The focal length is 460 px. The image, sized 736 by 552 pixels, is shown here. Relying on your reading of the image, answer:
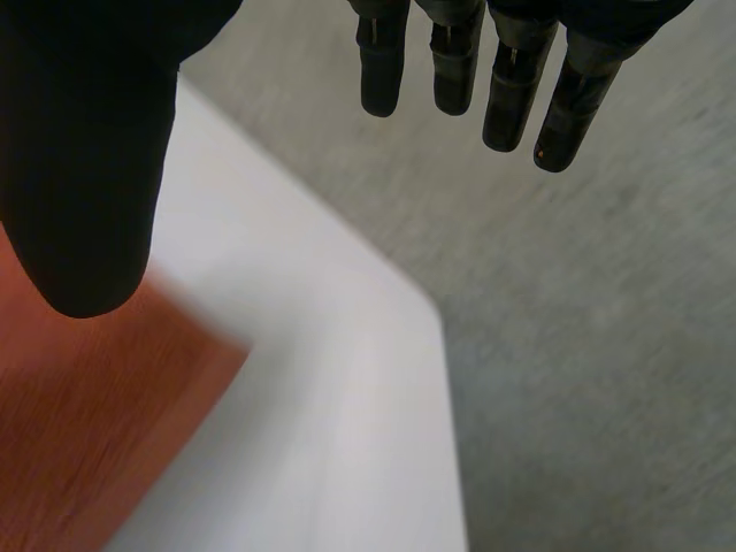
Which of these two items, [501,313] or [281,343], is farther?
[501,313]

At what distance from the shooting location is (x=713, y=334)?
622mm

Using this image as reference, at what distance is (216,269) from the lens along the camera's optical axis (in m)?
0.34

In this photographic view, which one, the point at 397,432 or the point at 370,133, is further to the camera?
the point at 370,133

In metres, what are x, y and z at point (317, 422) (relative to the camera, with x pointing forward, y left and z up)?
(0.282, 0.029, -0.094)

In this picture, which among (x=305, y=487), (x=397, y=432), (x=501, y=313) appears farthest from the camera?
(x=501, y=313)

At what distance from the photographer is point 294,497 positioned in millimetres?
232

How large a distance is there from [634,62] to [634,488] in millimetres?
659

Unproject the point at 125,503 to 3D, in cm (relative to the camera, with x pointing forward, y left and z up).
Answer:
(17.2, 9.1, -8.8)

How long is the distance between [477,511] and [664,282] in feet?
1.66

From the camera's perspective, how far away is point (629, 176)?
1.803 feet

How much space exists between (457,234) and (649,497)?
1.889 feet

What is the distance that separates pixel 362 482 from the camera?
0.901ft

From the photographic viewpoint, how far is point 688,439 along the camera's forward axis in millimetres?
698

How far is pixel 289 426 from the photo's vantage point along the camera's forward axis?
0.26 m

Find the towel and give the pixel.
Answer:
(93, 415)

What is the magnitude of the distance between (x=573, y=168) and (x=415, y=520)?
0.45 m

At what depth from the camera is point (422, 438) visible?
35.8 centimetres
